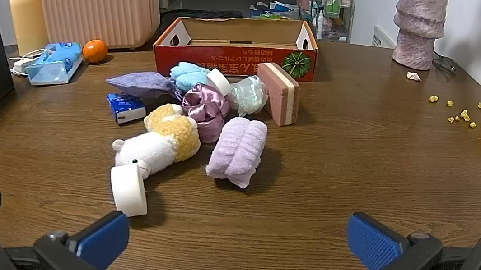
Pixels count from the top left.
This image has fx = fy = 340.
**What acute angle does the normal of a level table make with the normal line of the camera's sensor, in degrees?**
55 degrees

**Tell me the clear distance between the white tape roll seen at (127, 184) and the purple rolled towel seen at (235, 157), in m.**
0.081 metres

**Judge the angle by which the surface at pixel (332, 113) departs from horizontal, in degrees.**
0 degrees

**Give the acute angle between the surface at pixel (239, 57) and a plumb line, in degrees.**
2 degrees

